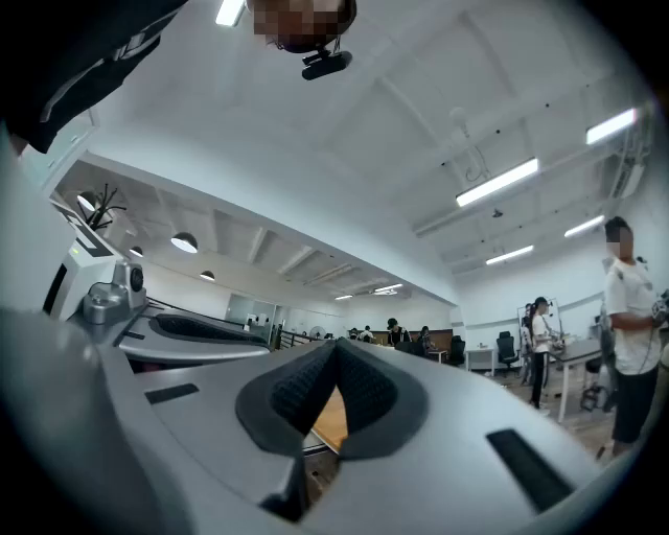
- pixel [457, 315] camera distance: 13.4 feet.
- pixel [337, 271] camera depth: 17.0 feet.
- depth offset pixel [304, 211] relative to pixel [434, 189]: -1.9 feet.
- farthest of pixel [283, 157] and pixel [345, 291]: Pixel [345, 291].
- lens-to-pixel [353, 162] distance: 7.4 feet.
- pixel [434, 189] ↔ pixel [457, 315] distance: 13.0 feet.
